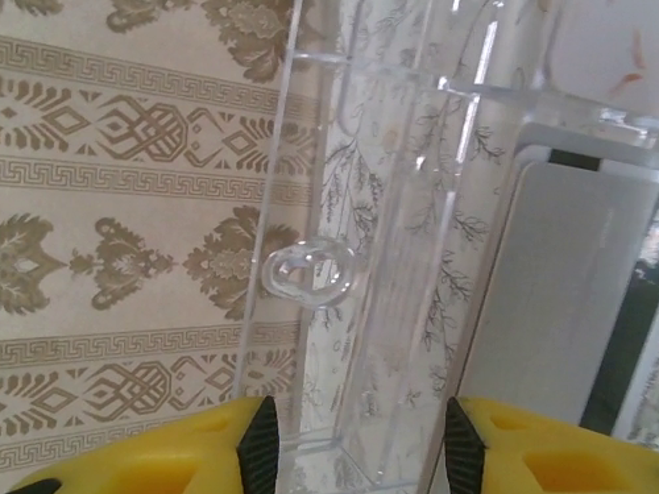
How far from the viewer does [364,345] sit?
0.249 meters

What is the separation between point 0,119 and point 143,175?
0.067 m

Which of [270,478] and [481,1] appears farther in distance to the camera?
[481,1]

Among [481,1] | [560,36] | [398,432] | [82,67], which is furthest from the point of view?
[82,67]

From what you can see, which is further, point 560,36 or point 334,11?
point 334,11

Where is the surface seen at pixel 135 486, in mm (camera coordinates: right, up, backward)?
(-27, -33, -72)

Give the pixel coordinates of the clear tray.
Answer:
(386, 247)

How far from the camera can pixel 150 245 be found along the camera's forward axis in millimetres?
281

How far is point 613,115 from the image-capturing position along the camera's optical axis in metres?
0.083

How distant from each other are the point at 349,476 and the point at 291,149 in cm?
18.6

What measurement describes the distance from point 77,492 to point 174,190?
23.4 centimetres

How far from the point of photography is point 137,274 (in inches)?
11.02

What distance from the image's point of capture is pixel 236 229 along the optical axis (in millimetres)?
305

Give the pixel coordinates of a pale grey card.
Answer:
(558, 299)

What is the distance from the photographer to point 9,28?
0.763ft

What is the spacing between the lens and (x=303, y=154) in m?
0.320

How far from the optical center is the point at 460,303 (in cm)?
19.6

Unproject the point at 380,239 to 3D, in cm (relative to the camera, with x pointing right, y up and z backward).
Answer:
(2.4, 0.4, -24.0)

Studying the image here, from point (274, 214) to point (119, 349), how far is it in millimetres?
115
